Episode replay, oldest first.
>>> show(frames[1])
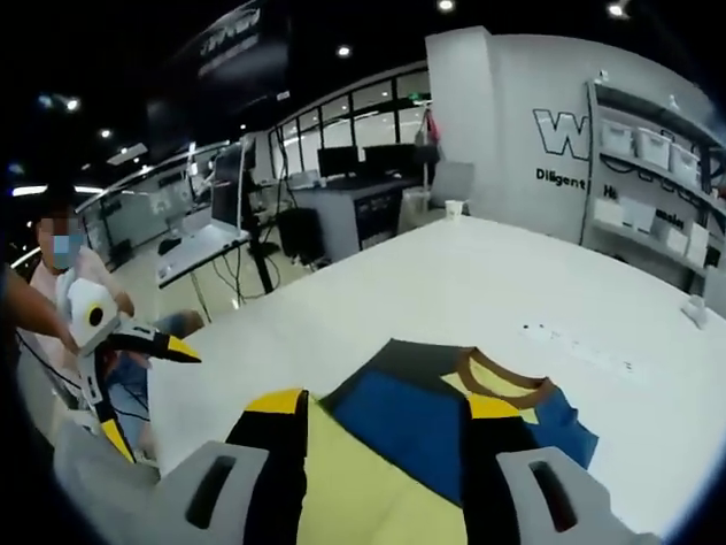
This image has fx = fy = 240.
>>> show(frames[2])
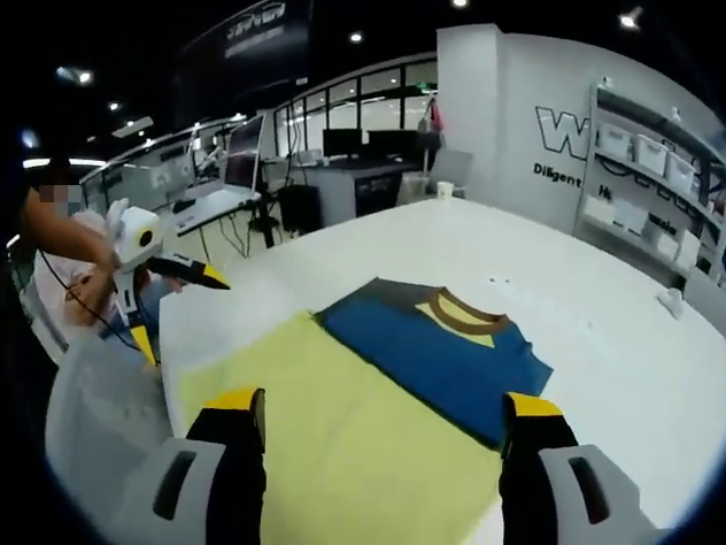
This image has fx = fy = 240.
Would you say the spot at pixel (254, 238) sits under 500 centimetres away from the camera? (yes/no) yes
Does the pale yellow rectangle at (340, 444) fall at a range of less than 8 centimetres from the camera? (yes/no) no
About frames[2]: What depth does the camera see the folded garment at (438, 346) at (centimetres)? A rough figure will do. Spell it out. thirty centimetres
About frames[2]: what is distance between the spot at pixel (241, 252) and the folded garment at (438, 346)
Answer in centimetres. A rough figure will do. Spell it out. two hundred sixty-two centimetres
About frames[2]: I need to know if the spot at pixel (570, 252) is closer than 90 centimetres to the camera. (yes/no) yes
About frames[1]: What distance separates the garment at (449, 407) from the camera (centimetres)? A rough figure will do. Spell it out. twenty-four centimetres
